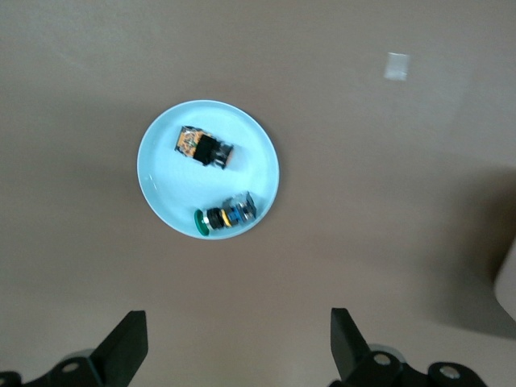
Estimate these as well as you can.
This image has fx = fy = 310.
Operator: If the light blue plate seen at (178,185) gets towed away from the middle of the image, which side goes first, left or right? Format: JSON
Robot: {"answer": "left"}
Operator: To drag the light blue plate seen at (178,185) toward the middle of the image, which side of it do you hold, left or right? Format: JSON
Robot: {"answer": "right"}
